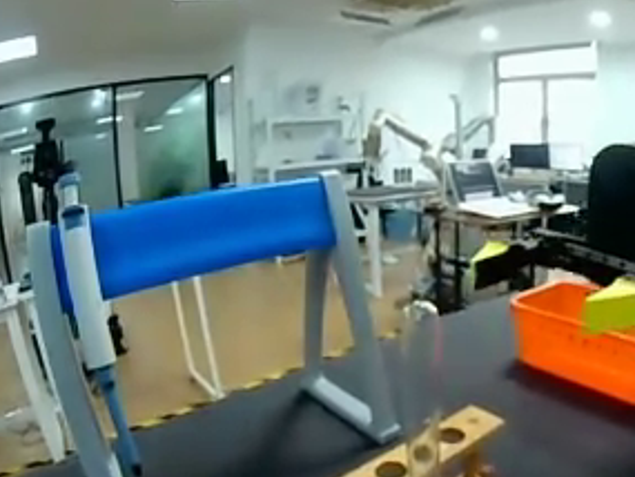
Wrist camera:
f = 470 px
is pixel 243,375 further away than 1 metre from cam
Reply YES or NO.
YES.
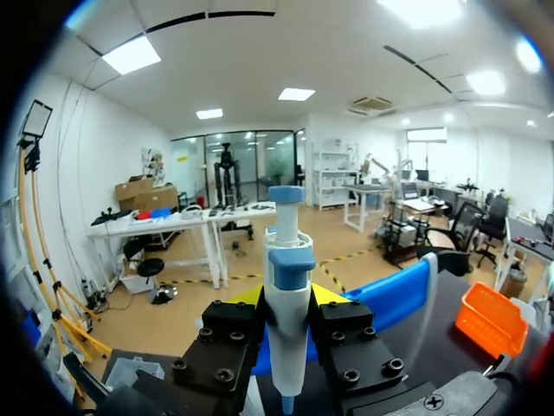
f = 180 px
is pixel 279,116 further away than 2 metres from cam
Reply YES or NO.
YES.
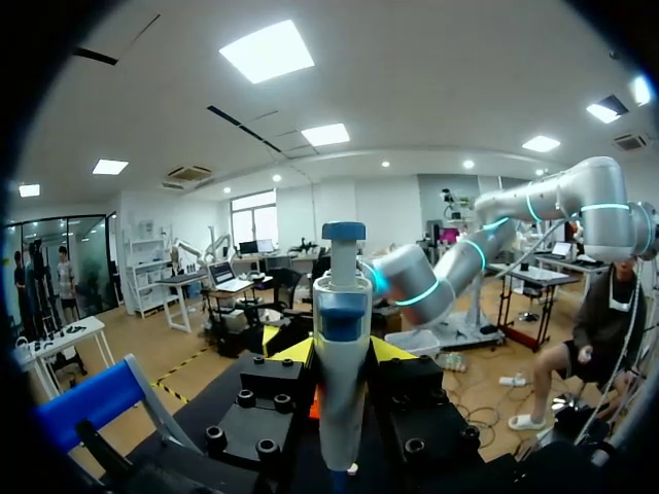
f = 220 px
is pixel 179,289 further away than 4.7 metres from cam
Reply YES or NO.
NO.
